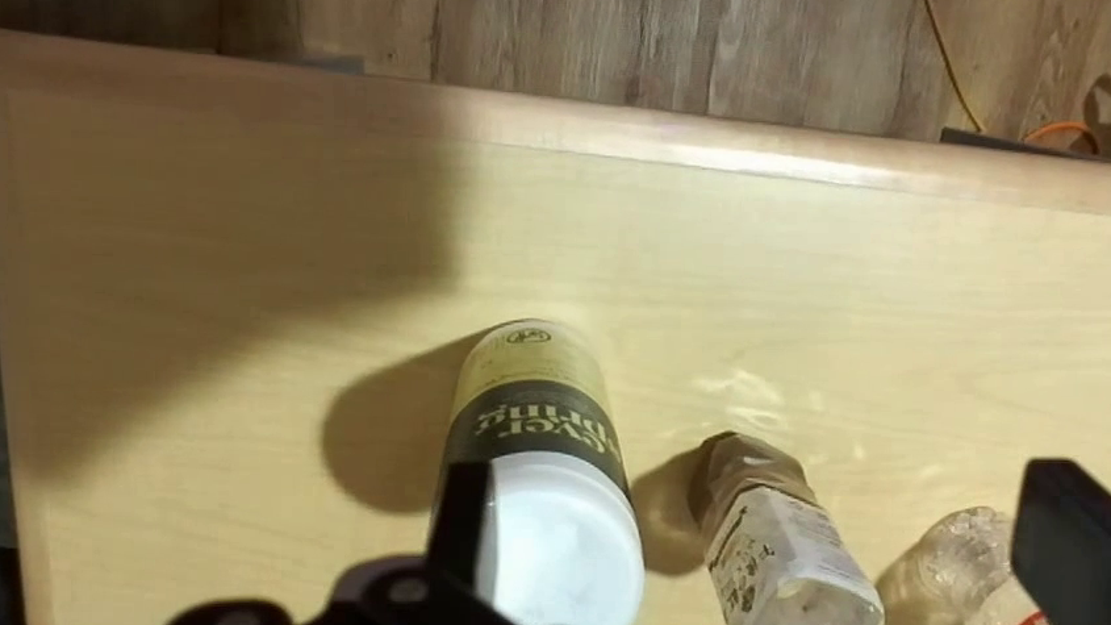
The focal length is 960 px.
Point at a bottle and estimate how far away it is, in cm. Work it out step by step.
Pixel: (794, 590)
Edges: (717, 596), (848, 552)
Apparent span = √((848 - 717)² + (596 - 552)²) = 138 px
Actual span ≈ 6.5 cm
Distance from the camera = focal length · actual span / apparent span = 960 · 6.5 / 138 = 45.2 cm
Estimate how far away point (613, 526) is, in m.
0.353
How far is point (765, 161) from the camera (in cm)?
52.5
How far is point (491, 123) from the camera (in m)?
0.512
